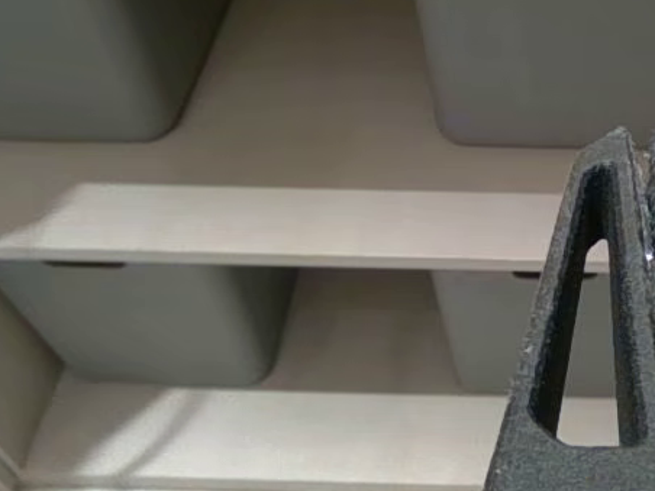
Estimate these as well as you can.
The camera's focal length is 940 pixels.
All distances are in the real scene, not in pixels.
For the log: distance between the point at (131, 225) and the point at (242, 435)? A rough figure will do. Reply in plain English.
Measured point to point, the point at (131, 225) and the point at (242, 435) are 16 inches apart.
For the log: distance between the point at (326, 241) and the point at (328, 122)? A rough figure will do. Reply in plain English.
Measured point to point, the point at (326, 241) and the point at (328, 122) are 5 inches apart.
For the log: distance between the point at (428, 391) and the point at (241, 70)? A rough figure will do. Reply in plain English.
Measured point to point, the point at (428, 391) and the point at (241, 70) are 17 inches apart.
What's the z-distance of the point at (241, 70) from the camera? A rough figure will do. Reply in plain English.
Relative to the camera, the point at (241, 70) sits at a depth of 35 inches.
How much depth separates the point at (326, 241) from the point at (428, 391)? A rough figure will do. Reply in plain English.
Compared with the point at (326, 241), the point at (428, 391) is farther from the lens by 14 inches.
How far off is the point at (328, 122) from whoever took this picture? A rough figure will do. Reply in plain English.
The distance between the lens and the point at (328, 122) is 32 inches.
